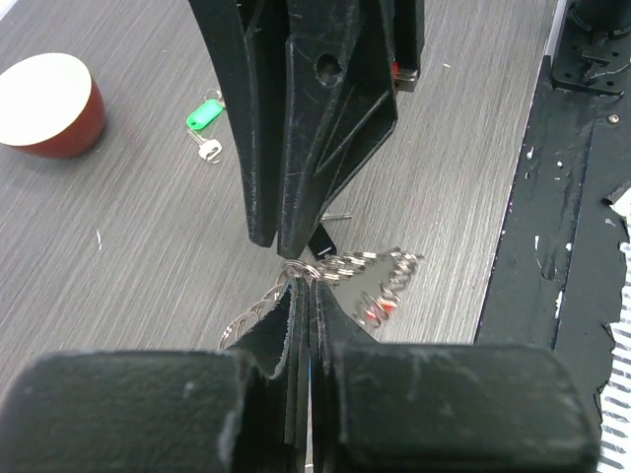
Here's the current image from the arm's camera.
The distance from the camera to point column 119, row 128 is 444 millimeters.
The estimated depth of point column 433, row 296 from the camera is 341 millimeters.
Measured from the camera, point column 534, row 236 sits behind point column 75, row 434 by 322 millimeters.
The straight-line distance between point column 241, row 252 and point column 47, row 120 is 266 millimeters.
